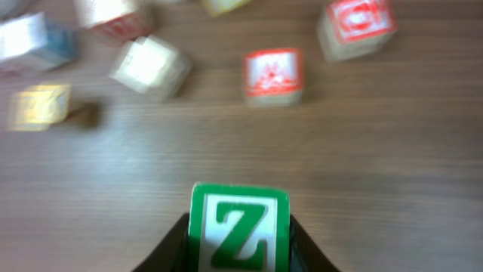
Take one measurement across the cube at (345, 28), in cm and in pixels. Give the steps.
Physical size ≈ 5.7 cm
Endpoints: (319, 35), (393, 18)
Size in the image = √((393 - 319)² + (35 - 18)²) = 76 px
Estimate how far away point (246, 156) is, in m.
0.193
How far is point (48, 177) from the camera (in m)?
0.216
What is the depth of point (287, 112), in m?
0.192
